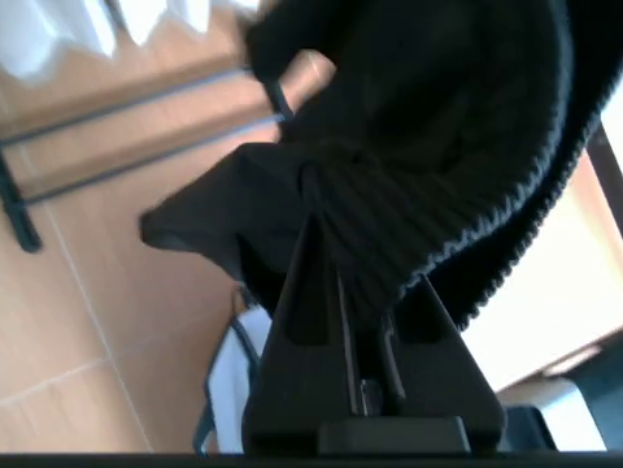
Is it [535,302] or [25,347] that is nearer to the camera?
[25,347]

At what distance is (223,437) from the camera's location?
903 millimetres

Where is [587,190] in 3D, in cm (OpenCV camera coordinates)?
(95.4, -15.1, 144.5)

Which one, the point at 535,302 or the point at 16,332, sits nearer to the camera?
the point at 16,332

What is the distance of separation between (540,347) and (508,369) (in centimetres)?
13.9

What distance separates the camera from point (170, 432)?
1121 mm

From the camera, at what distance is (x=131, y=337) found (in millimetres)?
1121

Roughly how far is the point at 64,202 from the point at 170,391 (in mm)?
572

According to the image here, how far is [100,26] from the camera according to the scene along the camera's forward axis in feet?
3.333

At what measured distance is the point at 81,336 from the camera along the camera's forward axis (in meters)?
1.095

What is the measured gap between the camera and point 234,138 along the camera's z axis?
1.203m

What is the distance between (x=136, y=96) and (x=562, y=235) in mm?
1401

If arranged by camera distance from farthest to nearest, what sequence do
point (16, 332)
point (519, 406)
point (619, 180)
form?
point (619, 180) > point (16, 332) > point (519, 406)

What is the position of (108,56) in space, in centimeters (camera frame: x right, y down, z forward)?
(-55.2, -48.3, 114.9)

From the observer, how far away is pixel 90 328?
1101mm

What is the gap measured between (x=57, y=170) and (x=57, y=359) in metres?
0.486

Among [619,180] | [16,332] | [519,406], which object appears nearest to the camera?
[519,406]

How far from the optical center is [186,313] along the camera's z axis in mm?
1153

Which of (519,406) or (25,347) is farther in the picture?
(25,347)

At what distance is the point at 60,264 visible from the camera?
1.096 m

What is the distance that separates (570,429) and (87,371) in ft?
3.568

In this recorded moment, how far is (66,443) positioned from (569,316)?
5.047 ft

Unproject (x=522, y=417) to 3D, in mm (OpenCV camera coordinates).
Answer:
(216, 188, 427)
